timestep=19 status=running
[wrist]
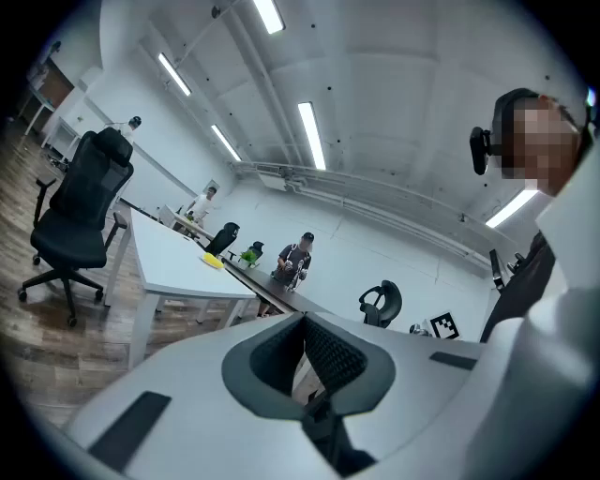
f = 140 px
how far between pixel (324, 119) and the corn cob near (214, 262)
3.12 metres
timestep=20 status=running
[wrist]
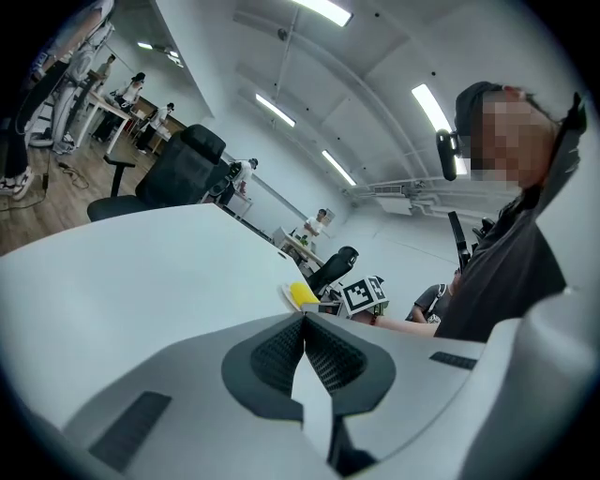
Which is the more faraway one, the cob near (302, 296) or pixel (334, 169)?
pixel (334, 169)
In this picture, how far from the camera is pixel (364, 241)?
3.85 metres
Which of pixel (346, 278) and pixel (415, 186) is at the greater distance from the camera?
pixel (346, 278)
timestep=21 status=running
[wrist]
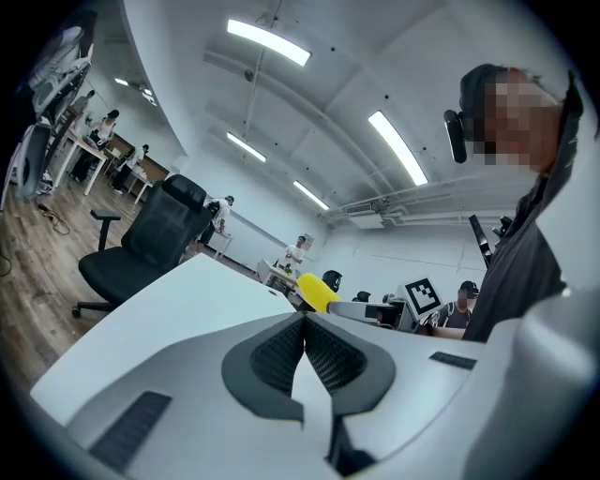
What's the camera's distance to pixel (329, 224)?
5.75 metres
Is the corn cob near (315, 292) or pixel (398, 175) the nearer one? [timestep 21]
the corn cob near (315, 292)
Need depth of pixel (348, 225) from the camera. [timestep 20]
4.97 metres
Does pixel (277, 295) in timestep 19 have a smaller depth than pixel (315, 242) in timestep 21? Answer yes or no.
yes
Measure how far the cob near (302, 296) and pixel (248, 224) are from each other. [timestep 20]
4.58 metres
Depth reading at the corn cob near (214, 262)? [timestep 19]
0.81 metres
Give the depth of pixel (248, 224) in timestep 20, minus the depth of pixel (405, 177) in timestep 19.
1.95 metres
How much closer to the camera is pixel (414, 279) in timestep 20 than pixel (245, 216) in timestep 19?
2.13 metres
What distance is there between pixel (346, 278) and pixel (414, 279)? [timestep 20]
1.68 metres
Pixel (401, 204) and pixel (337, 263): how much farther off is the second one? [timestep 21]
1.66 metres
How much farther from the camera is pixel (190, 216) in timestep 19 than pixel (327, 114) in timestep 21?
0.46 metres
